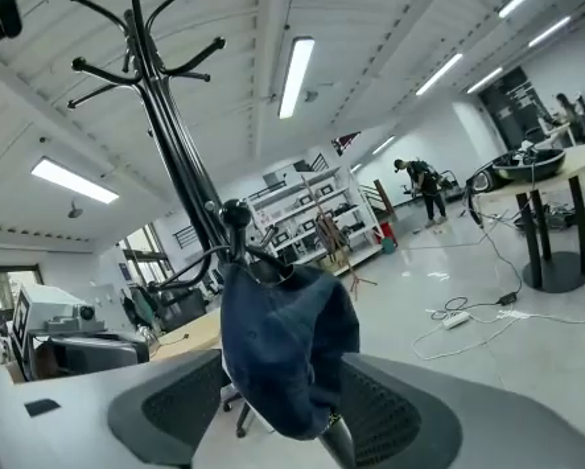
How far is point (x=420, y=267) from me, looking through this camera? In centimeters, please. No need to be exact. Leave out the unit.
228
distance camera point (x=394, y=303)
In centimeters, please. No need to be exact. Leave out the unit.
183
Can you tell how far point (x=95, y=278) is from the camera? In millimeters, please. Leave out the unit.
2831
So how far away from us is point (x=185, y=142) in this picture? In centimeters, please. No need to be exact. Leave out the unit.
26
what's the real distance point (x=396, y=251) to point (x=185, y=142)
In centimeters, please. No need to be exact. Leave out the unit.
366
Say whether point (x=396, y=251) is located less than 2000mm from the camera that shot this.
No
